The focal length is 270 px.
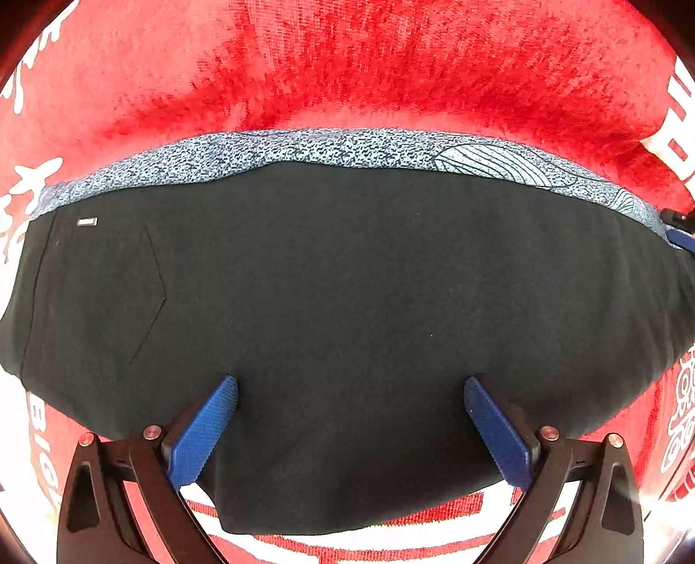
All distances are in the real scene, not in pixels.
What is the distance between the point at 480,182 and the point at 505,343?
4.16 inches

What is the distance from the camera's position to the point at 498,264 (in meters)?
0.146

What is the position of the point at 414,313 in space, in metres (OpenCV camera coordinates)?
(0.035, 0.017, 0.138)

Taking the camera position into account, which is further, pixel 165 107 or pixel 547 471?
pixel 165 107

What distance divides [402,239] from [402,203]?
24 mm

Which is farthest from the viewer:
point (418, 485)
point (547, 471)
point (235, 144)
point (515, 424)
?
point (235, 144)

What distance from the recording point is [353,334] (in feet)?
0.446

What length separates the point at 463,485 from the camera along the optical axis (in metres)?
0.099

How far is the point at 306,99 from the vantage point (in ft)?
0.589

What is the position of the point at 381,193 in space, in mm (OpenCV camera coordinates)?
(21, -54, 159)

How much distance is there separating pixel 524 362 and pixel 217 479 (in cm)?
18.5

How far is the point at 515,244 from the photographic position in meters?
0.150

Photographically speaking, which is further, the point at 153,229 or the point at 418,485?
the point at 153,229

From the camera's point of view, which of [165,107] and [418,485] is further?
[165,107]

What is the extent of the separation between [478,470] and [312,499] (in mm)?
86

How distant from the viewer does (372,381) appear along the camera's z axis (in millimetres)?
127

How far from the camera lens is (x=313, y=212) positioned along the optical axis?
6.09 inches

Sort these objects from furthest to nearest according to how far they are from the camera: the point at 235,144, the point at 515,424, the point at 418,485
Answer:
the point at 235,144 > the point at 418,485 > the point at 515,424

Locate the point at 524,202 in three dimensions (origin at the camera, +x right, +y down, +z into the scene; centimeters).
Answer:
(12.3, -5.7, 15.4)

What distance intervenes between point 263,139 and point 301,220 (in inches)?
2.59

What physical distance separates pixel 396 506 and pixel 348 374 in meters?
0.077

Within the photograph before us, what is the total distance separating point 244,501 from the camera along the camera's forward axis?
10.1cm

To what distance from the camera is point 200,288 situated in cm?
14.5
